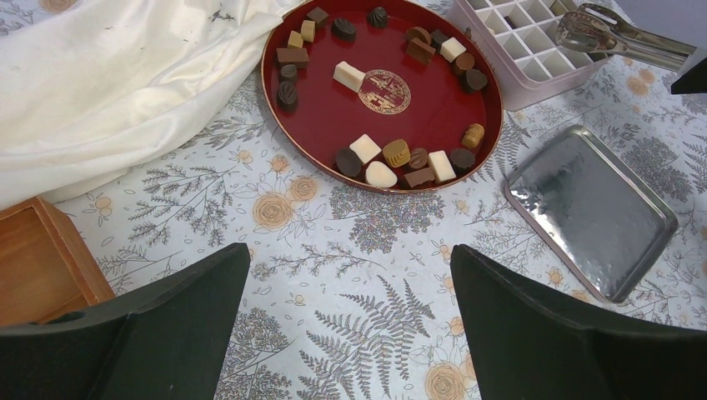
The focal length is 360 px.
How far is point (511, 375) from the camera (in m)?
0.09
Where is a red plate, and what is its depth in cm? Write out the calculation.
Pixel: (428, 116)
Endpoints: (267, 96), (500, 96)
Size in pixels = 500 - 267 = 233 px
True size ≈ 29.4 cm
Depth = focal length * true size / size in pixels = 360 * 29.4 / 233 = 45.4 cm
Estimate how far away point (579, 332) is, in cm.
6.5
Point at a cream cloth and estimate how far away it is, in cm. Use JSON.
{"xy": [123, 71], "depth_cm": 35.1}
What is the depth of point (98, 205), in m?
0.33
